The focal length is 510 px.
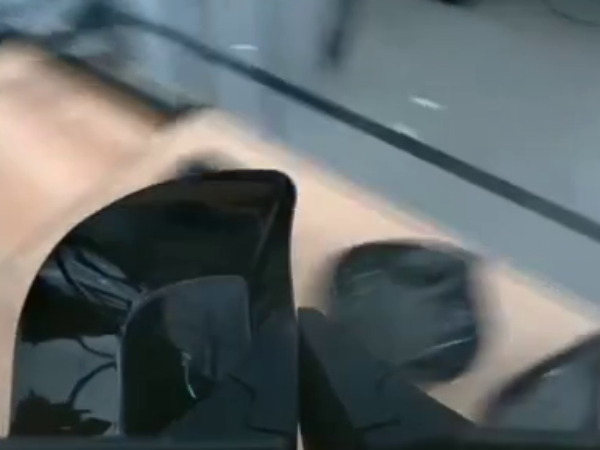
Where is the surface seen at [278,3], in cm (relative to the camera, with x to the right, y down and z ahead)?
(-9.7, -92.0, 213.0)

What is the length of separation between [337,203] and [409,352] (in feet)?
0.404

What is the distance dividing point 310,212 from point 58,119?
0.263m

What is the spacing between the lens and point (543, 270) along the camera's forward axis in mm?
1386

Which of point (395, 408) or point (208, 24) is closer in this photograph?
point (395, 408)

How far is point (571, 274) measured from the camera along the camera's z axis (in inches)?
54.45

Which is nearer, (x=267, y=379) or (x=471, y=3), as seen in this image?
(x=267, y=379)

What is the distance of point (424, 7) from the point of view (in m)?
2.183

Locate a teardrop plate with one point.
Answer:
(144, 304)

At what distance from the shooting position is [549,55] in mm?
2033

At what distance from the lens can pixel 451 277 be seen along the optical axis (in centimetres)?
27.9

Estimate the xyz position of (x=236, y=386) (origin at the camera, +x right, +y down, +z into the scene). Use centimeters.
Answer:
(-0.9, 2.2, 6.8)

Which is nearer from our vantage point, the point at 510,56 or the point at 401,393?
the point at 401,393

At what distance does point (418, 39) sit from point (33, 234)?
6.352 feet

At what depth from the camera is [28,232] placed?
1.196ft

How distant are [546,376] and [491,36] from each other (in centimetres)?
209.2

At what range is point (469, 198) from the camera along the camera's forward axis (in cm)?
152.2

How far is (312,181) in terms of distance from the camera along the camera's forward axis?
357 mm
